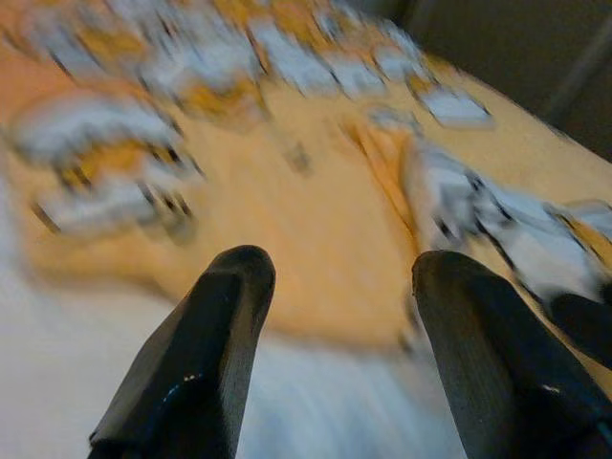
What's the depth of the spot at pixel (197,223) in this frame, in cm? From the viewpoint of this photo, the spot at pixel (197,223) is 29.6 centimeters away.
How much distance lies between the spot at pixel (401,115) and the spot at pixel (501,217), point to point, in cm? The vector from the spot at pixel (401,115) to the spot at pixel (501,217) has a length of 26.4 centimeters.
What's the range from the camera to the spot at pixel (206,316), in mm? From where the picture was taken, the spot at pixel (206,316) is about 67 millimeters away.
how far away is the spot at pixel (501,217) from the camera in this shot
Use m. In this image, the depth of the spot at pixel (501,217) is roughly 0.330 meters.
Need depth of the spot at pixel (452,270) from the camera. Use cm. The spot at pixel (452,270) is at a depth of 8.7 centimeters.
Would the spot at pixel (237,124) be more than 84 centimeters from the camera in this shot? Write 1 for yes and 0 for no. 0
